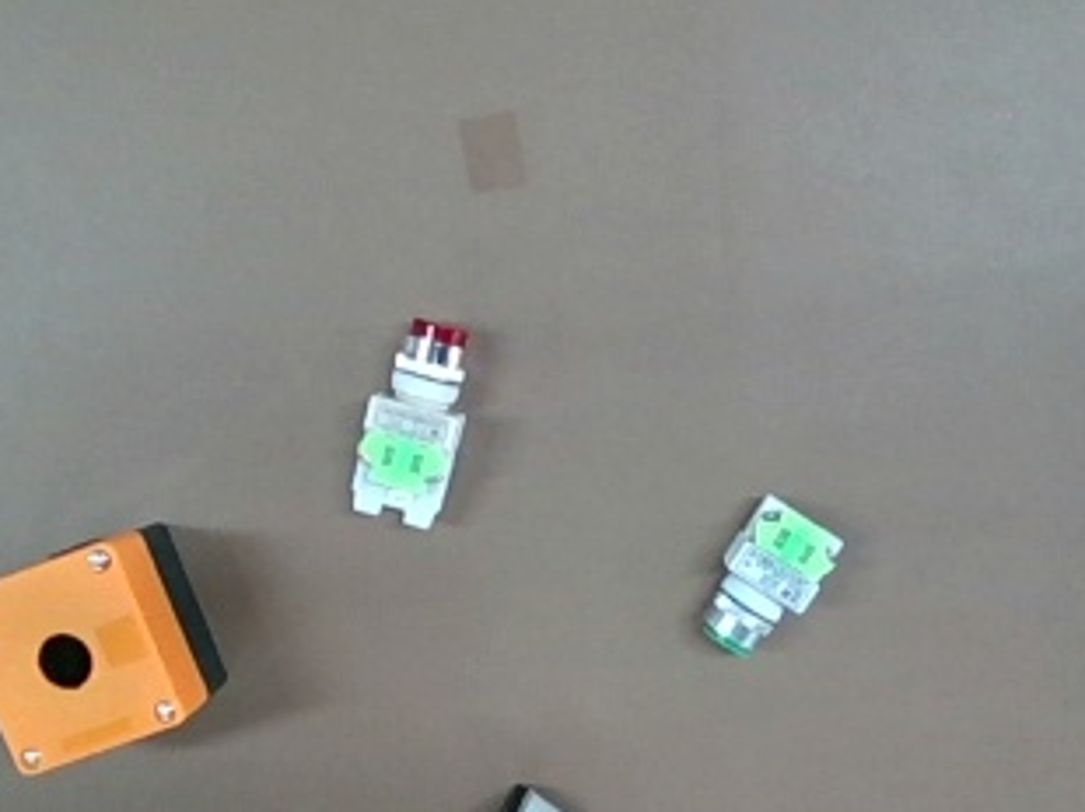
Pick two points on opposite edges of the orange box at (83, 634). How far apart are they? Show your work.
Physical size: about 7.8 cm
Opposite edges: (54, 559), (126, 745)
Apparent size = sqrt((126 - 54)^2 + (745 - 559)^2) = 199 px
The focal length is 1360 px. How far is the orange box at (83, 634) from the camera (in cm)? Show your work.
Depth = focal length * physical size / apparent size = 1360 * 7.8 / 199 = 53.3 cm
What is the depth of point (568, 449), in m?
0.576
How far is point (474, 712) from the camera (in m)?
0.596
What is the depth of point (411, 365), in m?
0.543
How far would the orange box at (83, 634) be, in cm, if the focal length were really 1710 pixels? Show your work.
Depth = focal length * physical size / apparent size = 1710 * 7.8 / 199 = 67.0 cm
